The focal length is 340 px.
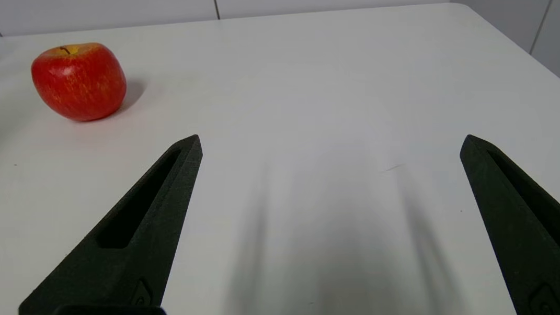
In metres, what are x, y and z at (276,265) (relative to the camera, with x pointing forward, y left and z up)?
(0.218, 0.002, -0.070)

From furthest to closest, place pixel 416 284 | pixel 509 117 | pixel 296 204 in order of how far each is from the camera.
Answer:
1. pixel 509 117
2. pixel 296 204
3. pixel 416 284

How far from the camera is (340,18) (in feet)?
1.738

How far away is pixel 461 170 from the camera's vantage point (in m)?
0.260

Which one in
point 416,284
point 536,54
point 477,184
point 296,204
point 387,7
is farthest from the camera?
point 387,7

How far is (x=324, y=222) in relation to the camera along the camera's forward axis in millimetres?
239

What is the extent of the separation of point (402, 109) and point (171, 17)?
436 millimetres

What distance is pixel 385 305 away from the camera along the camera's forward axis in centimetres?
19.2

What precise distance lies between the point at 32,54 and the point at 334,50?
45.9 centimetres

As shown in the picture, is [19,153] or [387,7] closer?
[19,153]

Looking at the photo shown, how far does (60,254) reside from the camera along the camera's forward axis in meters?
0.242

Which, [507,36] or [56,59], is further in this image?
[507,36]

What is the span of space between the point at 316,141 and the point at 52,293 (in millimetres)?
248

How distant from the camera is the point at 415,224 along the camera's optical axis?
0.751 feet

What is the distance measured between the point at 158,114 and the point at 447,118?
29.2 centimetres

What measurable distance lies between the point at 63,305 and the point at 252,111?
0.965 feet

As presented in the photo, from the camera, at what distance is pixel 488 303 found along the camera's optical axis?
0.185 meters

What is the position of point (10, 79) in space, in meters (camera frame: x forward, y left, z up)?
(0.466, 0.355, 0.103)

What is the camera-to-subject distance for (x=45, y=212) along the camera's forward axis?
27.2 cm

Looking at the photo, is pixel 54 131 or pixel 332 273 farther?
pixel 54 131

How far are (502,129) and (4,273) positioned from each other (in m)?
0.402

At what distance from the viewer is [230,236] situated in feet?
0.781

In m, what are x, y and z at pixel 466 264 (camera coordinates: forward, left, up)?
(0.204, -0.117, -0.067)
